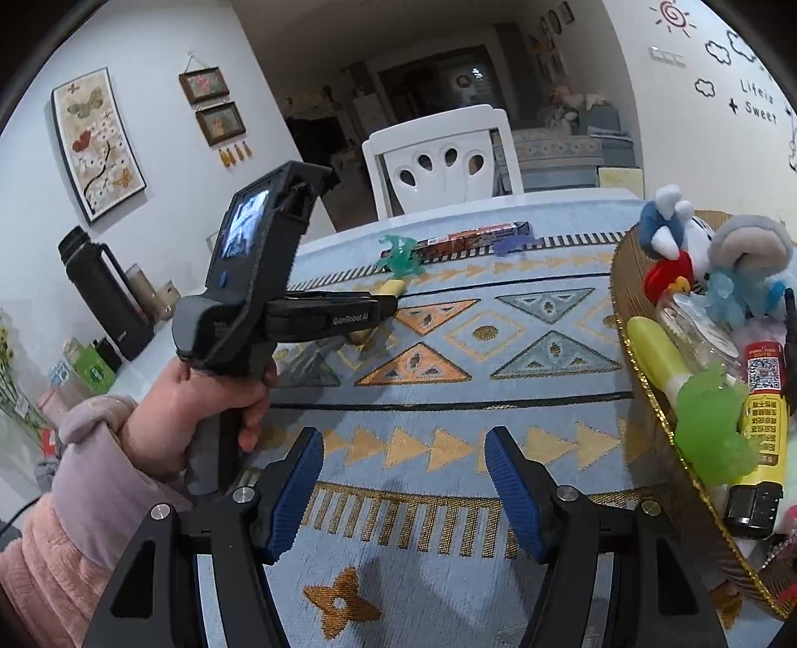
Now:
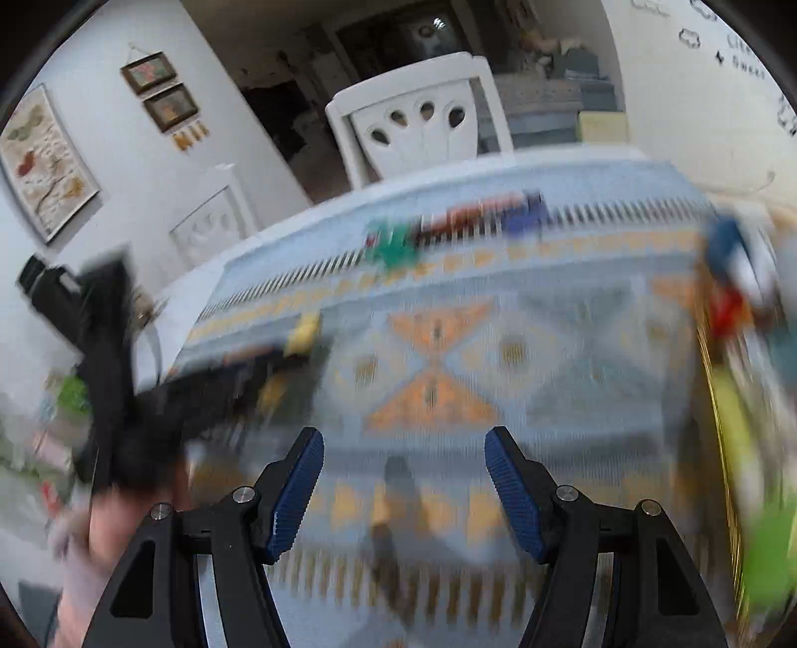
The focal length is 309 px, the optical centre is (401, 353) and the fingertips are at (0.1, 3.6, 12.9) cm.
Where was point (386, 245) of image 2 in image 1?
[396, 257]
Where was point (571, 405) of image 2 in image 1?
[530, 371]
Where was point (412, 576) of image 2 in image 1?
[392, 500]
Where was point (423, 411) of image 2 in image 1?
[406, 374]
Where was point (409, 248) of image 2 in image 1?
[415, 262]
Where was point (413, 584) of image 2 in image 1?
[393, 508]
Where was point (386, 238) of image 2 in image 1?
[396, 251]
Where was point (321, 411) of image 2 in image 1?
[322, 374]
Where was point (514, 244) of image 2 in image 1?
[501, 261]
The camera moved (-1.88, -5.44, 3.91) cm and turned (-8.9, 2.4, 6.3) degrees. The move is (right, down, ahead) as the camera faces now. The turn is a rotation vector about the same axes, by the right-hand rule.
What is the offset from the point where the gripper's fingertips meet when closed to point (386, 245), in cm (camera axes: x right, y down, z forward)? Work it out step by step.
Same point in image 1: (396, 257)
Lens distortion: small
Corrected for the turn = (396, 257) rotated by (8.9, -2.4, -6.3) degrees = (368, 203)
Shift in y = 203 - 245 = -42 px
Pixels from centre = 203 - 353 = -150 px
Depth = (focal length * move down - pixels from centre * move ahead) / shift = (309 * (-5.44) - (-150) * 3.91) / (-42) = (-1680.96 - (-586.5)) / (-42) = -1094.46 / (-42) = 26.1 cm
Right of the camera ≈ -1.3 cm
Down from the camera ≈ -9.5 cm
Offset = (right, down, depth) - fingertips = (-1.3, -9.5, 26.1) - (0.1, 3.6, 12.9) = (-1.4, -13.1, 13.2) cm
Would the fingertips close on that exact spot? no
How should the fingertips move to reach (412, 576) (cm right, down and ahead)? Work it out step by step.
Same point in image 1: (392, 500)
Lens distortion: too large to triangulate
Estimated depth ≈ 12.7 cm
Right of the camera ≈ 0.5 cm
Down from the camera ≈ 11.3 cm
Offset = (right, down, depth) - fingertips = (0.5, 11.3, 12.7) - (0.1, 3.6, 12.9) = (0.4, 7.7, -0.2) cm
Would the fingertips close on that exact spot? no
